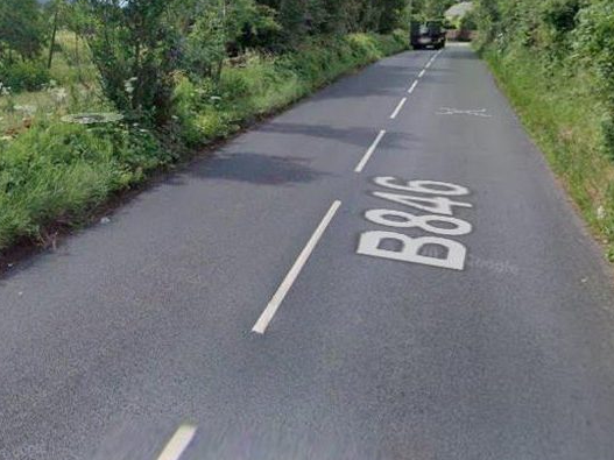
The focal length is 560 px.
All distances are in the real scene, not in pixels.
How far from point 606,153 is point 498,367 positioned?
6.25 meters

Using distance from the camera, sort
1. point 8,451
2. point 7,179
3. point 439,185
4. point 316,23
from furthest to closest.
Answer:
point 316,23
point 439,185
point 7,179
point 8,451

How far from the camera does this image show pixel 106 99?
9417mm

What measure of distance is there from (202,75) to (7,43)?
28683 mm

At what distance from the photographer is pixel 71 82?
10.3 meters

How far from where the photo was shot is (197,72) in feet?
41.3

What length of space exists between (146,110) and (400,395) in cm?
755

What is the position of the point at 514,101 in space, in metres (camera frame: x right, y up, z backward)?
(6.10, 3.85, -17.88)

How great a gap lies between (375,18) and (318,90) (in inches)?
1120

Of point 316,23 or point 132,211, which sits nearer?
point 132,211

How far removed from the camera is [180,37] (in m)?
9.84

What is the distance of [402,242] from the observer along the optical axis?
254 inches

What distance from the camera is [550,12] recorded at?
16.8m

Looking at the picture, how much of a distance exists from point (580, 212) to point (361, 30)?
3722 centimetres

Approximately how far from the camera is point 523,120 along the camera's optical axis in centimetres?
1504

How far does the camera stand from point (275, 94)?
15.7 metres

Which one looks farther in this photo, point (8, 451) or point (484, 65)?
point (484, 65)

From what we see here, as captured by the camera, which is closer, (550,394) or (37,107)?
(550,394)

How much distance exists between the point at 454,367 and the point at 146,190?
5488 mm

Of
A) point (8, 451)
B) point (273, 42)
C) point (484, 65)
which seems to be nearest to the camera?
point (8, 451)

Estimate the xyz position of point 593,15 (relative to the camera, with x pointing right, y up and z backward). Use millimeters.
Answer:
(4519, 3437, -9725)

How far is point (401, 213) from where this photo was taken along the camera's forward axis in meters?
7.50

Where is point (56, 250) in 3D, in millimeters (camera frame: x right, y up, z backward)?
(-2669, -222, -5698)
